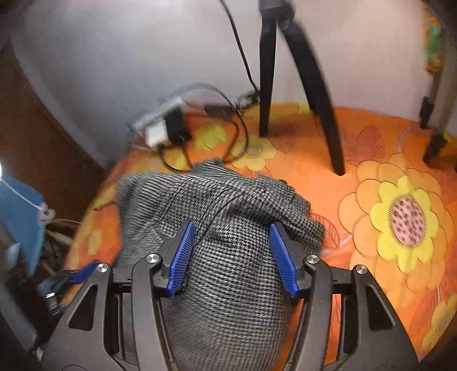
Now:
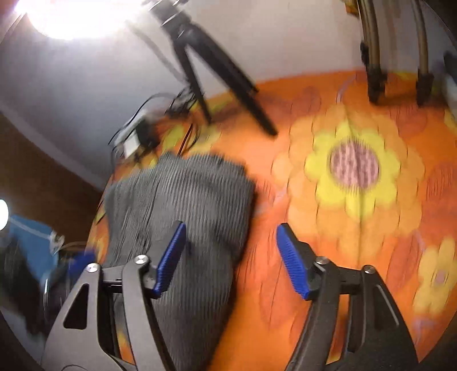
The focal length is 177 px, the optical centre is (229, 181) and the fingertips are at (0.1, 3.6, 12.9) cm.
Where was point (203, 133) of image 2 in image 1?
[253, 144]
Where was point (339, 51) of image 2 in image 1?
[404, 98]
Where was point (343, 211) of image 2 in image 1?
[395, 263]
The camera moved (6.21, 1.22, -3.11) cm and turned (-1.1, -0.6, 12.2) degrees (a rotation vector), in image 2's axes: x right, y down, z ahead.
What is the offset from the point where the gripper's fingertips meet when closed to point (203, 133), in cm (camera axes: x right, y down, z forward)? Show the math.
Same point in image 1: (253, 144)
Lens distortion: small
Without the rotation = (253, 144) rotated by (1.1, 0.6, -12.2) degrees = (246, 136)
Shift in x = 246 - 203 = 43 px
Pixels from centre = 246 - 229 = 17 px
Depth = (focal length * move right - pixels from centre * move ahead) / shift = (177 * 6.21 - 17 * (-3.11)) / 43 = (1099.17 - (-52.87)) / 43 = 1152.04 / 43 = 26.8 cm
Right of the camera ≈ -4.0 cm
Down from the camera ≈ -7.5 cm
Offset = (right, down, depth) - fingertips = (-4.0, -7.5, 26.8) - (0.1, 3.6, 12.9) = (-4.1, -11.1, 13.9) cm
Between the fingers? no
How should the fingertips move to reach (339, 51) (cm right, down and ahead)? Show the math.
Same point in image 1: (404, 98)
Lens distortion: too large to triangulate
Estimated depth ≈ 15.5 cm
Right of the camera ≈ 15.0 cm
Down from the camera ≈ -17.7 cm
Offset = (right, down, depth) - fingertips = (15.0, -17.7, 15.5) - (0.1, 3.6, 12.9) = (14.9, -21.3, 2.6) cm
Between the fingers? no
